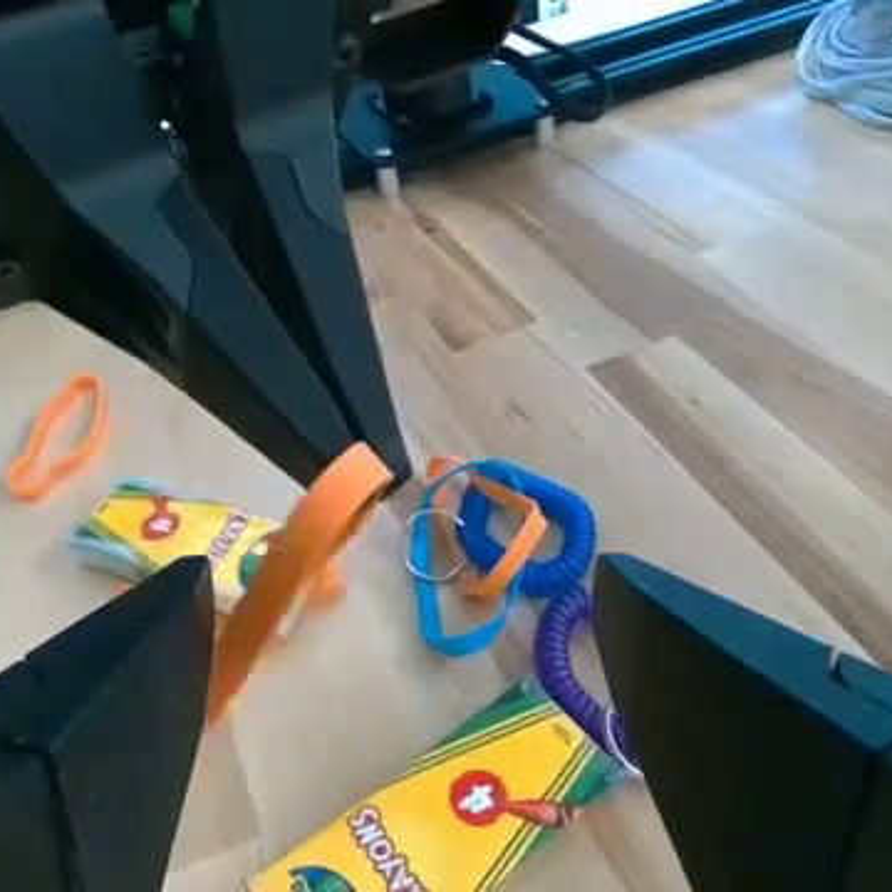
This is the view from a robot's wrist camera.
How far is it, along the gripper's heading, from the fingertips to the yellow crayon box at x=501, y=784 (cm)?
approx. 7.1 centimetres
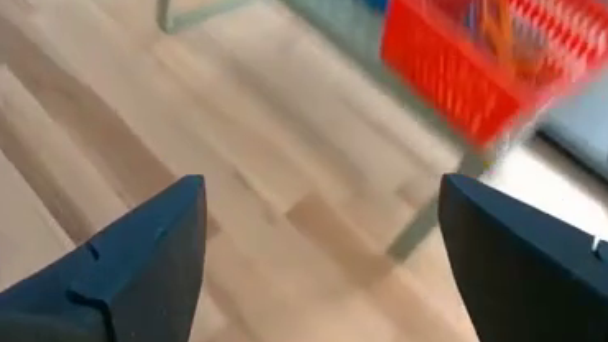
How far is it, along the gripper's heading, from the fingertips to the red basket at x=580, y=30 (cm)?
approx. 26.9 centimetres
